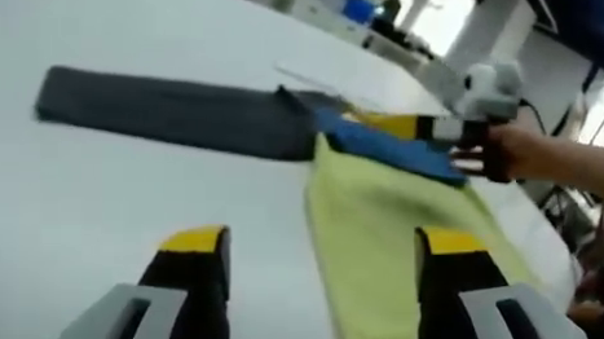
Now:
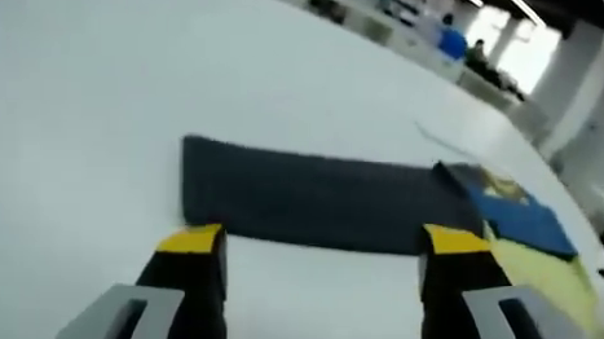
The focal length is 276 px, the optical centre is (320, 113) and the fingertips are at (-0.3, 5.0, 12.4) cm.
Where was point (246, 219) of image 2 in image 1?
[86, 117]
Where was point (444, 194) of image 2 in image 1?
[282, 111]
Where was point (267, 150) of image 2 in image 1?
[124, 76]
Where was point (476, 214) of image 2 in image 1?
[312, 127]
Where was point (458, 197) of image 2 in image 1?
[295, 113]
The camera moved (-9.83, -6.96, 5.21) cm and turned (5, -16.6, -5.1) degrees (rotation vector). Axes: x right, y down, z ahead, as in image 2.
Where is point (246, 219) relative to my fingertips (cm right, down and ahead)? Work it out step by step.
Match in image 1: (86, 117)
Lens distortion: too large to triangulate
Depth ≈ 17.8 cm
Right of the camera ≈ -5.2 cm
Down from the camera ≈ 7.4 cm
Offset = (right, down, depth) − fingertips = (-5.2, 7.4, 17.8) − (-0.3, 5.0, 12.4) = (-4.9, 2.4, 5.4) cm
Between the fingers? no
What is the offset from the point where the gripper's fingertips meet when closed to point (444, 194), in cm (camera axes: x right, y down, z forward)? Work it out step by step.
Match in image 1: (282, 111)
Lens distortion: too large to triangulate
Depth ≈ 31.2 cm
Right of the camera ≈ 15.6 cm
Down from the camera ≈ 10.3 cm
Offset = (right, down, depth) − fingertips = (15.6, 10.3, 31.2) − (-0.3, 5.0, 12.4) = (15.9, 5.3, 18.8) cm
Between the fingers? no
